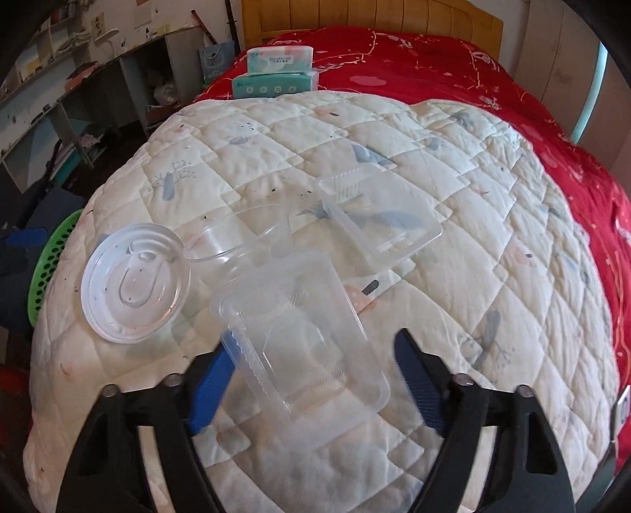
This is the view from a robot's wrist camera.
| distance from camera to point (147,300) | 14 centimetres. |
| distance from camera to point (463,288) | 15 centimetres. |
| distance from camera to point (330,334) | 14 centimetres. |
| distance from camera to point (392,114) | 30 centimetres. |
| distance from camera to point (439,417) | 6 centimetres. |
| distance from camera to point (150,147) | 26 centimetres. |
